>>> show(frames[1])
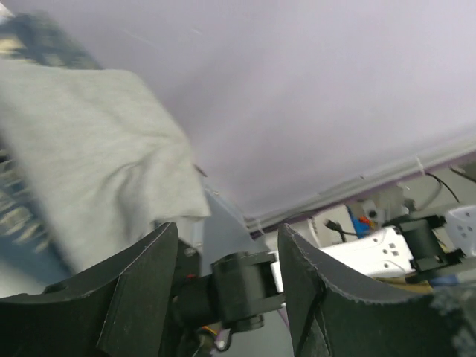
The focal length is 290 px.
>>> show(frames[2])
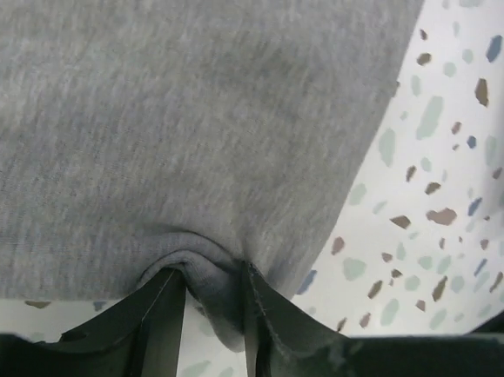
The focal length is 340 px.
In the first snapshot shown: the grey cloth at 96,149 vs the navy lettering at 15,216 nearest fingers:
the navy lettering
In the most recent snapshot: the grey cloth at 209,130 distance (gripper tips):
5.8 centimeters
